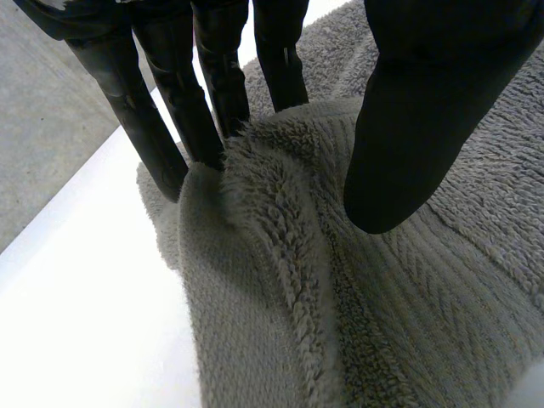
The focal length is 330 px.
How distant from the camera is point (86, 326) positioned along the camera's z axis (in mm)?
334

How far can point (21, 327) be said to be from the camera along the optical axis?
36.8cm

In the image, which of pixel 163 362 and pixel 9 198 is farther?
pixel 9 198

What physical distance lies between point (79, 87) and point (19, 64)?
79mm

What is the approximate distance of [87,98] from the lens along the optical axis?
55.3cm

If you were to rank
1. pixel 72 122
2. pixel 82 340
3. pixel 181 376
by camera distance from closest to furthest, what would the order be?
pixel 181 376
pixel 82 340
pixel 72 122

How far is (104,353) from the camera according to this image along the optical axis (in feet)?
1.01

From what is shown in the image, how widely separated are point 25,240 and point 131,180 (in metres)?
0.19

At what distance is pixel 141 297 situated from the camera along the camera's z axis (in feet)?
1.09

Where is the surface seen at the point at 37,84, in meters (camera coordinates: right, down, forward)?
(-0.359, -0.187, 0.505)

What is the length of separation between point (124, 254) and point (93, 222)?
0.10 meters

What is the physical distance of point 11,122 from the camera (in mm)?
492

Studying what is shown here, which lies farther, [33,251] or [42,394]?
[33,251]

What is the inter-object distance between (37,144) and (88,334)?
13.66 inches

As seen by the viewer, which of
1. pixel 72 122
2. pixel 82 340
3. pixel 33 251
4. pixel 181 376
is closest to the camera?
pixel 181 376

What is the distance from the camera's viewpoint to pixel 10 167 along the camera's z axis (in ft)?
1.64

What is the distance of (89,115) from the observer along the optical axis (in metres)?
0.56

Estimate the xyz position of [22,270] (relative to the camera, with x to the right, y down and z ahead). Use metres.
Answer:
(-0.333, 0.085, 0.440)

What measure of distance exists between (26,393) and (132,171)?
0.939 feet

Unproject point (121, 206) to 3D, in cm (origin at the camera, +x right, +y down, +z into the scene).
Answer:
(-19.9, 0.0, 43.8)

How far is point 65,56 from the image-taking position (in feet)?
1.72

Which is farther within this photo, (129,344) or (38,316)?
(38,316)

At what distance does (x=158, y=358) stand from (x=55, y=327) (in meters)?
0.14
